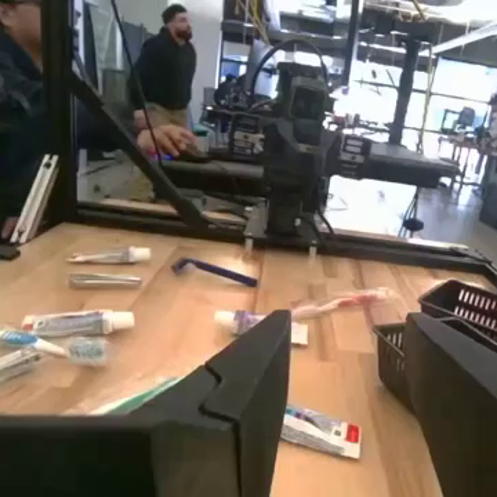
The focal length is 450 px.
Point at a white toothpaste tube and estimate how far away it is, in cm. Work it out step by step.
Position in the image: (90, 323)
Opposite edges: (22, 326), (134, 320)
Span in pixels = √((134 − 22)² + (326 − 320)²) = 112 px
True span ≈ 10.2 cm
Depth = focal length × true span / span in pixels = 450 × 10.2 / 112 = 41.0 cm
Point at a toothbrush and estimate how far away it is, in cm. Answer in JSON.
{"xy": [84, 351], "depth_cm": 38.5}
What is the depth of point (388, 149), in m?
1.29
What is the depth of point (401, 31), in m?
1.34
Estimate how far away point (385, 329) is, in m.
0.43
